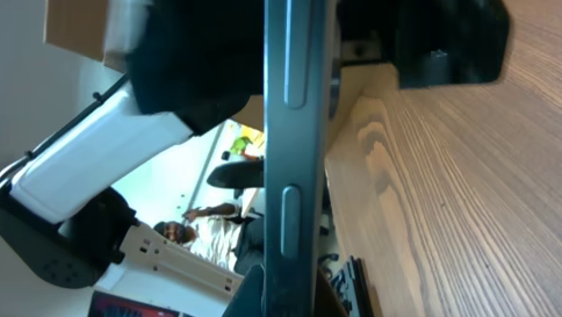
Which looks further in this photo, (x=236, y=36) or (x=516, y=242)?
(x=516, y=242)

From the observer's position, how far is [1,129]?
283.9 centimetres

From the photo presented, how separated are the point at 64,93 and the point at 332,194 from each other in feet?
8.66

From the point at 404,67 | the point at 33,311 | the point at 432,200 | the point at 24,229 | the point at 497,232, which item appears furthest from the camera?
the point at 33,311

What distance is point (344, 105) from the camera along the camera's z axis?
944 millimetres

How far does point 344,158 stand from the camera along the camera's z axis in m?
0.86

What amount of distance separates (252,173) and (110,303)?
767 millimetres

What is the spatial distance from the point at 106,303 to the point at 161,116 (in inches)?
60.23

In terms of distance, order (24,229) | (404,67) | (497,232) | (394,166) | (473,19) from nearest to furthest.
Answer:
(473,19) < (404,67) < (24,229) < (497,232) < (394,166)

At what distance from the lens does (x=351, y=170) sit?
2.617 ft

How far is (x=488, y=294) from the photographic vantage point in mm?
367

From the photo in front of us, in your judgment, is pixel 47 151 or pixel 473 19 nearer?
pixel 473 19

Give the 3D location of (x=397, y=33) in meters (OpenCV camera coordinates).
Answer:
(0.048, -0.051, 0.151)

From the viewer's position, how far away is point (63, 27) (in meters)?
0.89

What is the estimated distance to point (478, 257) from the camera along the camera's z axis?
39.3 centimetres

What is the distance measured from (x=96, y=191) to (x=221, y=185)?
1.28 m

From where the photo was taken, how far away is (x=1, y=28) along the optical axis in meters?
2.58

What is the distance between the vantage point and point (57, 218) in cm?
33.8

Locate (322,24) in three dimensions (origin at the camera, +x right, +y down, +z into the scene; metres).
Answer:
(0.005, -0.016, 0.044)

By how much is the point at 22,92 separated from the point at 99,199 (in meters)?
2.97

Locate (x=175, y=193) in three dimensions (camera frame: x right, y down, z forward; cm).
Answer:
(-89.8, 29.6, 325.9)

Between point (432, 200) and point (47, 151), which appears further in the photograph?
point (432, 200)

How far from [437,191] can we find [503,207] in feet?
0.37
